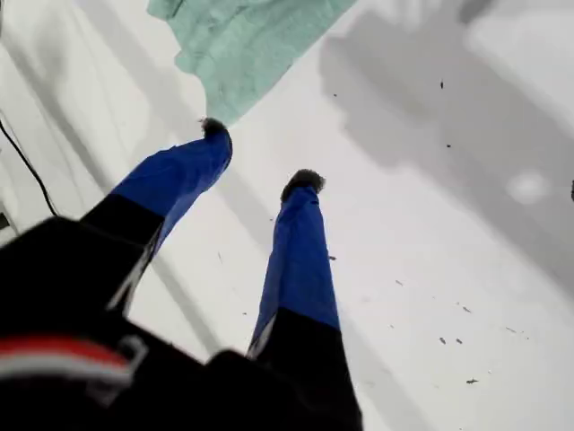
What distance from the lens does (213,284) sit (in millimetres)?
355

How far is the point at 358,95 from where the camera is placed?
210 millimetres

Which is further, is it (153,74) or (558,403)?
(153,74)

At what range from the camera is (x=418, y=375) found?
0.788ft

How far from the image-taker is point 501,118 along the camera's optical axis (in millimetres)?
178

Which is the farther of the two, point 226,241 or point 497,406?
point 226,241

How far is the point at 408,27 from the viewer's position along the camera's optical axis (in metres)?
0.185

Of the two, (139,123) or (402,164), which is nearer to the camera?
(402,164)

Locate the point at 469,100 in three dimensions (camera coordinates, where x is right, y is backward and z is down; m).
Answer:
(0.076, -0.183, -0.048)

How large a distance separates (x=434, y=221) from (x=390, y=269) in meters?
0.038

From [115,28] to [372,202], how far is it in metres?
0.217

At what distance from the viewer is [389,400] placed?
0.261 metres

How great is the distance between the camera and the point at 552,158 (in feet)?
0.561

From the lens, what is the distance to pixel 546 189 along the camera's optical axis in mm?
176

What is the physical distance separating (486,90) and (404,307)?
0.116 m

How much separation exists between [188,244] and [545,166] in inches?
10.14

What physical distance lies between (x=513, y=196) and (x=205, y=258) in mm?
230

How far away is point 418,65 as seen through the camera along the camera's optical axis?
190 mm

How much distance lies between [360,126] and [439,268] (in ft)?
0.262

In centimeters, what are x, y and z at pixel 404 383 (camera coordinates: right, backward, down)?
(6.8, -24.9, 9.5)

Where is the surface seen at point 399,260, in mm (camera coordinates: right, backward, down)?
(60, -229, 24)
